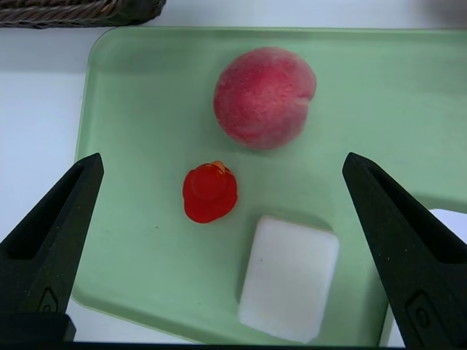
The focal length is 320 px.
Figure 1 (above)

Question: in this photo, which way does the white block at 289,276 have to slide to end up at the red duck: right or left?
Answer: left

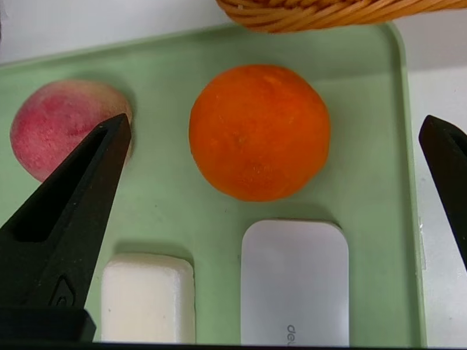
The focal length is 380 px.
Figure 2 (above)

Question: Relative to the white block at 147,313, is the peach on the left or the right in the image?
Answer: left

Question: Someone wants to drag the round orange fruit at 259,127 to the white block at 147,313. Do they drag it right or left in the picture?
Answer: left

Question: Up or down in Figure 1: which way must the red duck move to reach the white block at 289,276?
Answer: down

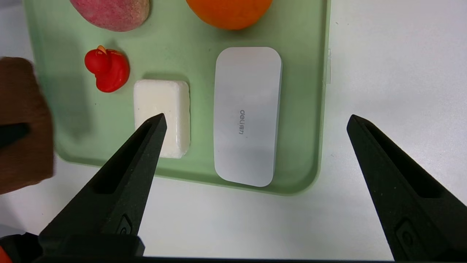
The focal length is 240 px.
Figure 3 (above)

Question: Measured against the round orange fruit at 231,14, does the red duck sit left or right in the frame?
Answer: left

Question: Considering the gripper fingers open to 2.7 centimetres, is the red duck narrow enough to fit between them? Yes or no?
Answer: no

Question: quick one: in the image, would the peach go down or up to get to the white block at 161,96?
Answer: down

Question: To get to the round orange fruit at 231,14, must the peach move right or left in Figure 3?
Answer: right

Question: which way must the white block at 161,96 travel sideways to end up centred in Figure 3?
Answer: right

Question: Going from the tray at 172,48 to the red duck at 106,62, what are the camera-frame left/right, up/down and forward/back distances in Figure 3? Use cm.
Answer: left: 7.3 centimetres, down: 1.7 centimetres and back: 0.4 centimetres

